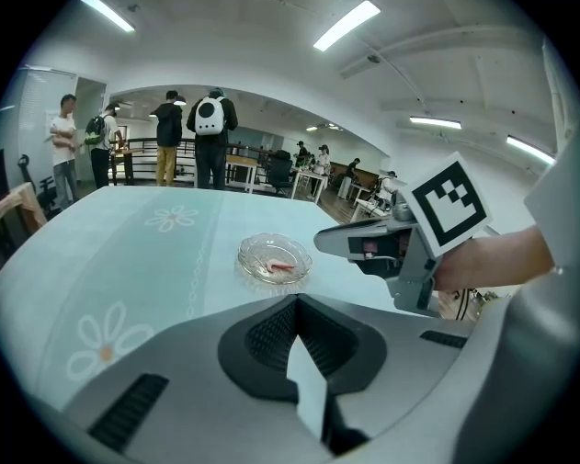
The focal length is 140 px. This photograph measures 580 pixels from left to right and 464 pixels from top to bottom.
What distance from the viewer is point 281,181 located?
281.0cm

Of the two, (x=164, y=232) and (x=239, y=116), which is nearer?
(x=164, y=232)

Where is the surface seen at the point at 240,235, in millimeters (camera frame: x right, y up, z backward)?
(-133, -10, -361)

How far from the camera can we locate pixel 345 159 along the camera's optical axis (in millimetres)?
4817

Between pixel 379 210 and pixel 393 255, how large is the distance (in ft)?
4.62

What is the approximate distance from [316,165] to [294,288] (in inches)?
141.28

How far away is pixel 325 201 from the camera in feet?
12.94

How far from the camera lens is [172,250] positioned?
247mm

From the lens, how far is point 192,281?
207 millimetres

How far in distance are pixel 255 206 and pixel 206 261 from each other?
0.34 m

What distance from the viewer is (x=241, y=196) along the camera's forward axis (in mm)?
606

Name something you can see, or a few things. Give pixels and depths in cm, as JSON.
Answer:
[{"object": "shrimp", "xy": [278, 266], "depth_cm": 28.3}]

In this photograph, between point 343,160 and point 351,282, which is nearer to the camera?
point 351,282

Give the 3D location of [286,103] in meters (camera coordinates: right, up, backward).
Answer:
(-0.089, 2.778, -2.336)

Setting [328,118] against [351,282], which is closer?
[351,282]

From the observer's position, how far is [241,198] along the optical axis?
0.59 metres

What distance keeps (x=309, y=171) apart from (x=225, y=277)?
338.7 centimetres

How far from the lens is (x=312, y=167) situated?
3341 mm
